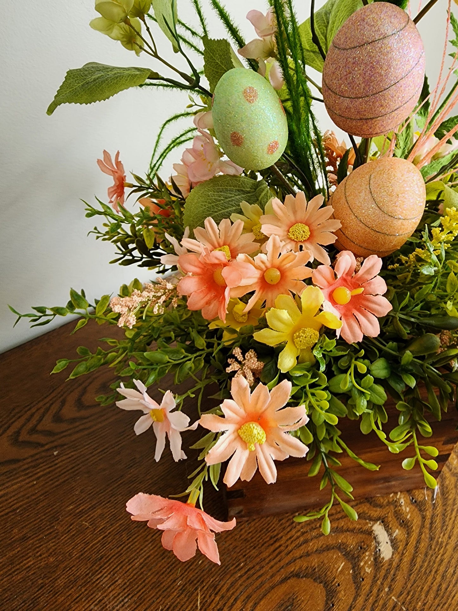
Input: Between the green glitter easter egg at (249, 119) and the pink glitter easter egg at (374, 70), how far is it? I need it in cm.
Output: ~6.1 centimeters
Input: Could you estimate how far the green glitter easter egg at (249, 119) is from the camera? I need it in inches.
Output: ~11.2 inches
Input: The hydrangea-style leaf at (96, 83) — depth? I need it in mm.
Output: ~307 millimeters
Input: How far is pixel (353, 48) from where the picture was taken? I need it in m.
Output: ~0.278 meters
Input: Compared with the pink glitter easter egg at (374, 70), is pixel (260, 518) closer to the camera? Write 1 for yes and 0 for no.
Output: 0
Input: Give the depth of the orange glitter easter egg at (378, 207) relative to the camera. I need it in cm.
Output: ~30.4 centimeters
